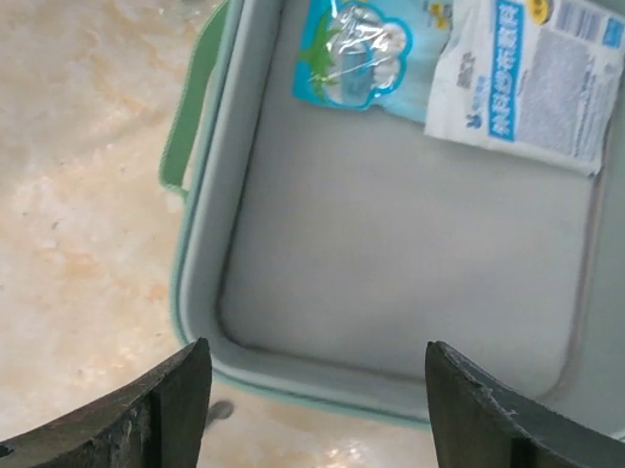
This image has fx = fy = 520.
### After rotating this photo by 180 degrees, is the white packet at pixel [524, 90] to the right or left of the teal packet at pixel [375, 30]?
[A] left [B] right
[A] left

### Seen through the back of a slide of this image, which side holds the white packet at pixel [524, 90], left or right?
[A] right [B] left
[B] left

